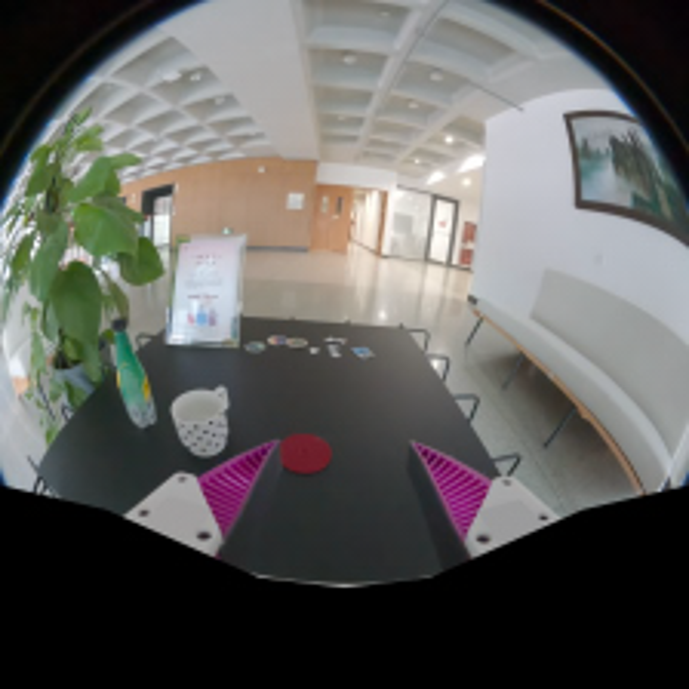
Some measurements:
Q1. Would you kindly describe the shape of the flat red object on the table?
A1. It is round, like a disc.

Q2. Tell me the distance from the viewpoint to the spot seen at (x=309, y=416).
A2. 510 mm

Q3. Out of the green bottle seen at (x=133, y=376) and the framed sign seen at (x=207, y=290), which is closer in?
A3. The green bottle

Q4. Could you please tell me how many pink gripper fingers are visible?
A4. There are two pink gripper fingers.

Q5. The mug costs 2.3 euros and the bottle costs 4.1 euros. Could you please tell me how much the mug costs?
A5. The mug costs 2.3 euros.

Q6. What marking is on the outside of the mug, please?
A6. Dark spots on white

